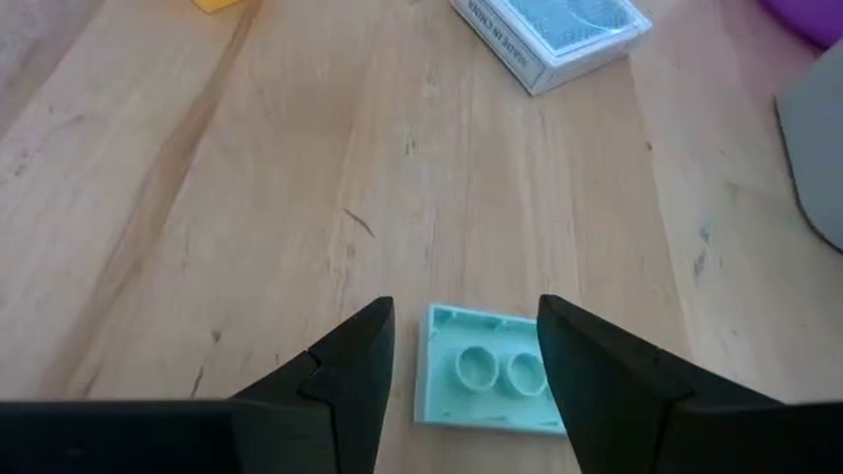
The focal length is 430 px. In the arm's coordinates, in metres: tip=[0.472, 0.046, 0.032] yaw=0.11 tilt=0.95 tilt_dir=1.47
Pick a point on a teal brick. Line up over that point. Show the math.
Teal brick: at (486, 375)
Spot straight below the gripper: (439, 337)
Error right in the picture ≈ 0.014 m
Error up in the picture ≈ -0.011 m
Picture right, in the arm's axes = (cos(yaw), sin(yaw)) = (cos(0.11), sin(0.11)) = (0.994, 0.110)
Picture up, in the arm's axes = (-sin(yaw), cos(yaw)) = (-0.110, 0.994)
Move = error right * picture right + error up * picture up = 0.014 * (0.994, 0.110) + (-0.011) * (-0.110, 0.994) = (0.015, -0.009) m
Target = tip + move = (0.472, 0.046) + (0.015, -0.009) = (0.487, 0.037) m
Distance to move = sqrt(0.015^2 + (-0.009)^2) = 0.017 m
Lined up before the move (within 0.02 m)? 0.017 < 0.02, so yes
